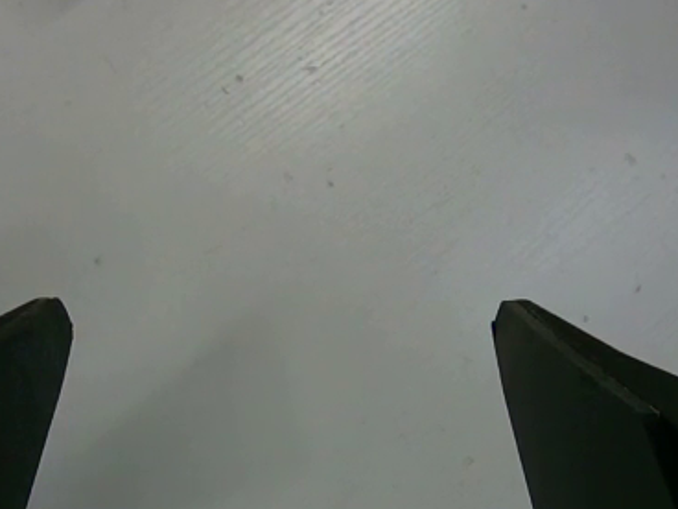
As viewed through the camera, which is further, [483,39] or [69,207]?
[483,39]

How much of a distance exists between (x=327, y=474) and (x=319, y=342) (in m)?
0.06

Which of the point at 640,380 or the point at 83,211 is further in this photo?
the point at 83,211

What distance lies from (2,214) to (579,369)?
242 mm

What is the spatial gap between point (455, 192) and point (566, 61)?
3.10 inches

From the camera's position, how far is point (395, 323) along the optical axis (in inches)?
12.63

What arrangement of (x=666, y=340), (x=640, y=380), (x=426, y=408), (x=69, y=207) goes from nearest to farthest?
(x=640, y=380)
(x=69, y=207)
(x=426, y=408)
(x=666, y=340)

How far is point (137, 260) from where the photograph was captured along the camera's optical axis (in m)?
0.29

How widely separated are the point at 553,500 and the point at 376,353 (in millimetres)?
201

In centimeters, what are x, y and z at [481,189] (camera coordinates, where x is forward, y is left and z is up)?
(32.4, -6.3, 2.9)

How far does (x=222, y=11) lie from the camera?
0.29m

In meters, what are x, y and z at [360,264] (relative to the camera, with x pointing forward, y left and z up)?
(0.314, -0.009, -0.004)

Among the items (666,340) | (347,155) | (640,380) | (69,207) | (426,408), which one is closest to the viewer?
(640,380)

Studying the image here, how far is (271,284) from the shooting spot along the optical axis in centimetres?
30.6

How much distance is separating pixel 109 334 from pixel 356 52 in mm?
156

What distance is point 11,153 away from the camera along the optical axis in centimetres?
27.6

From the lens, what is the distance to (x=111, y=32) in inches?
11.03

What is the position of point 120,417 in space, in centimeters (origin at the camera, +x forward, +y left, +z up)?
(29.7, 9.1, -6.8)

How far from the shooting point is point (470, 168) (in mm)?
321

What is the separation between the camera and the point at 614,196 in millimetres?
339

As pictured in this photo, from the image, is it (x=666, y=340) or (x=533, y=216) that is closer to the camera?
(x=533, y=216)

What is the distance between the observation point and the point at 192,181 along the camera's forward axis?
0.964ft

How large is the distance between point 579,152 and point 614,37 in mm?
55
